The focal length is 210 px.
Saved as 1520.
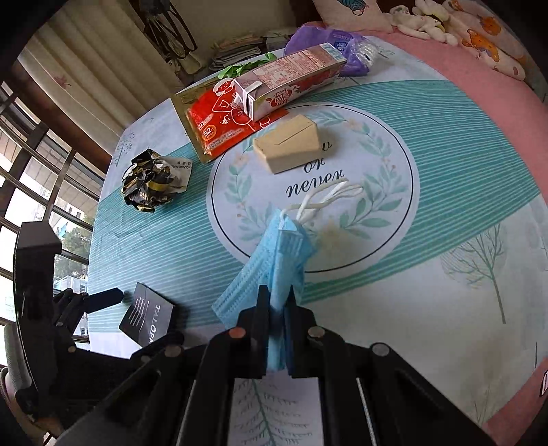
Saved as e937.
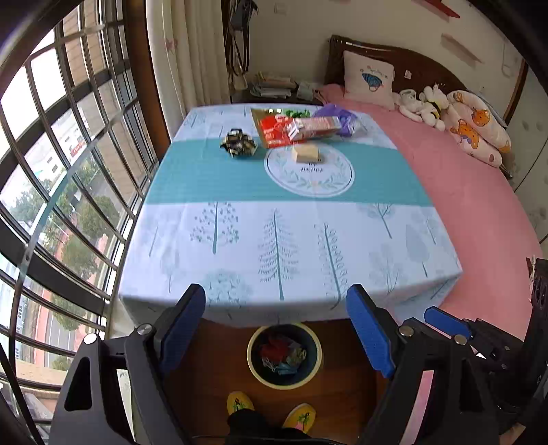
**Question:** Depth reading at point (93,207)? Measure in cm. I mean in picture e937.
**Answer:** 48.4

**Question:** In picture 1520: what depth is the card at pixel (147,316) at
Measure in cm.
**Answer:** 16.5

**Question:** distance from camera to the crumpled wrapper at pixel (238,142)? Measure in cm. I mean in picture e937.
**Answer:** 41.4

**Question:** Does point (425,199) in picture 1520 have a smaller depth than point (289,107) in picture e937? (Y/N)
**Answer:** Y

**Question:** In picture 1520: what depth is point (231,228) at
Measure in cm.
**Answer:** 17.9

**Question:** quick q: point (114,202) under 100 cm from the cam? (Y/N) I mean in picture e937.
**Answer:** Y

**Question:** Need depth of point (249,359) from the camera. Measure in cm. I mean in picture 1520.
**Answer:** 7.1

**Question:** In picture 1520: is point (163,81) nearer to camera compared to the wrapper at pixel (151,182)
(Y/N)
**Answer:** N

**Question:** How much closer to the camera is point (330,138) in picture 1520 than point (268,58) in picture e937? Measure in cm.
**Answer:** 92.4

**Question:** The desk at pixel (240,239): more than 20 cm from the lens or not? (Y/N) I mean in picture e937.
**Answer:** Y

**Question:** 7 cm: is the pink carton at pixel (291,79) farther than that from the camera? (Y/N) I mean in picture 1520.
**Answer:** Y

